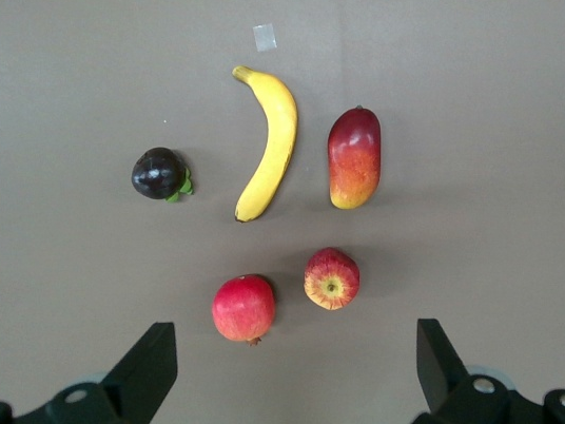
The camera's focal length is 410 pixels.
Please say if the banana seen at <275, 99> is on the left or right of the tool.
left
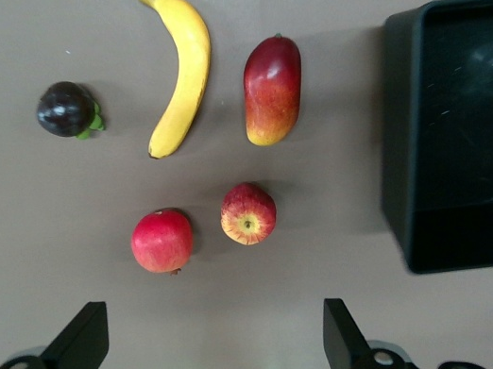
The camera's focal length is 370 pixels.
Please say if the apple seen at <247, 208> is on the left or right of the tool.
right
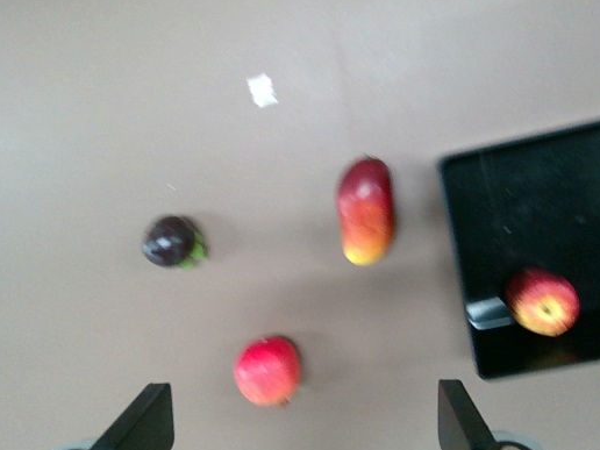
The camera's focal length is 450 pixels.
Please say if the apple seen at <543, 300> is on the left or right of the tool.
right
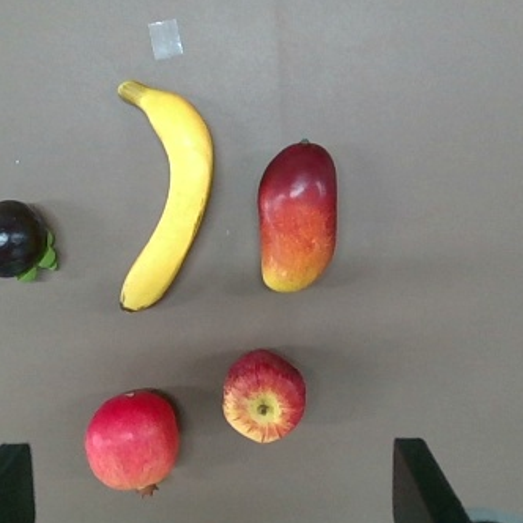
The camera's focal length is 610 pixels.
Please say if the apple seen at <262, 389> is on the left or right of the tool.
right
